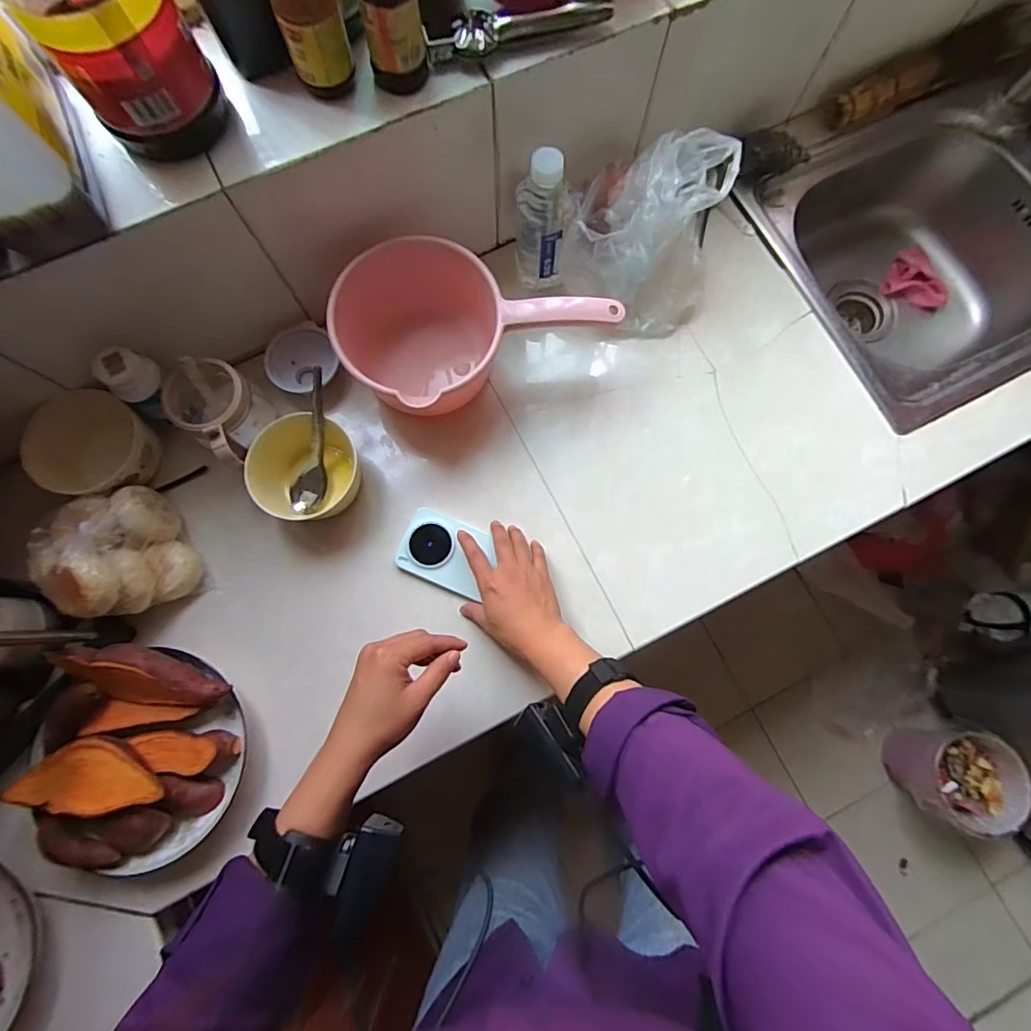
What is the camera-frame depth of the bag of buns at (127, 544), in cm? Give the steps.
Edge pixels: (27, 562), (203, 562)
Real size across the line of sight ≈ 16.6 cm
Size in the image = 203 − 27 = 176 px
Focal length ≈ 500 px
Distance = focal length × real size / size in the image = 500 × 16.6 / 176 = 47.2 cm
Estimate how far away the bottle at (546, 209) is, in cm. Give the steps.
Edge pixels: (543, 146), (543, 288)
Real size across the line of sight ≈ 15.0 cm
Size in the image = 288 − 146 = 142 px
Distance = focal length × real size / size in the image = 500 × 15.0 / 142 = 52.8 cm
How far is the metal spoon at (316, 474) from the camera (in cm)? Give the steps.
Edge pixels: (321, 367), (296, 512)
Real size across the line of sight ≈ 14.9 cm
Size in the image = √((321 − 296)² + (512 − 367)²) = 147 px
Distance = focal length × real size / size in the image = 500 × 14.9 / 147 = 50.7 cm
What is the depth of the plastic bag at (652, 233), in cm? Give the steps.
Edge pixels: (697, 128), (632, 336)
Real size across the line of sight ≈ 23.3 cm
Size in the image = √((697 − 632)² + (336 − 128)²) = 218 px
Distance = focal length × real size / size in the image = 500 × 23.3 / 218 = 53.4 cm
